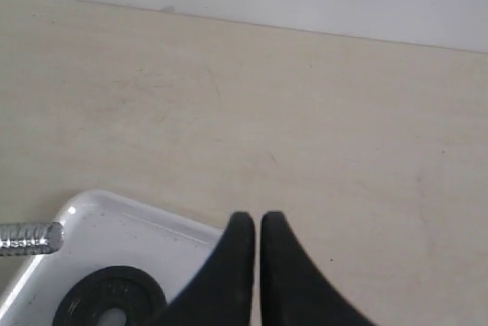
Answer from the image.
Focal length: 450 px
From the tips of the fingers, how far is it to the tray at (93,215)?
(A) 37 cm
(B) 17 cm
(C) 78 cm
A

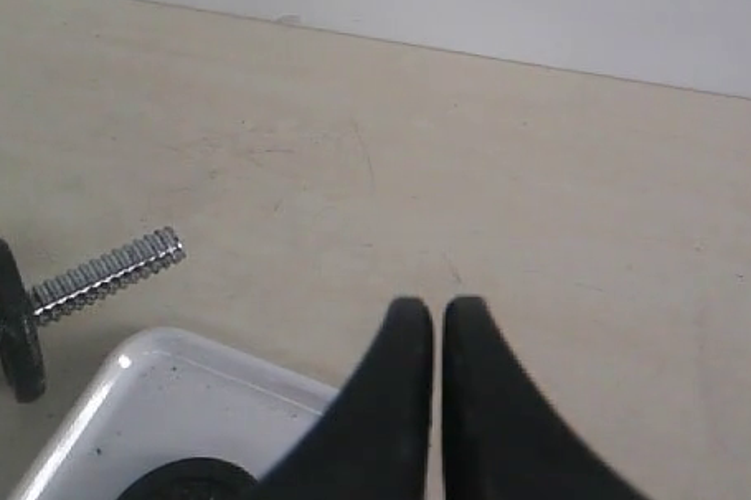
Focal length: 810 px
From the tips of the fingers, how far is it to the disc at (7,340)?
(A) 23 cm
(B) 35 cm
B

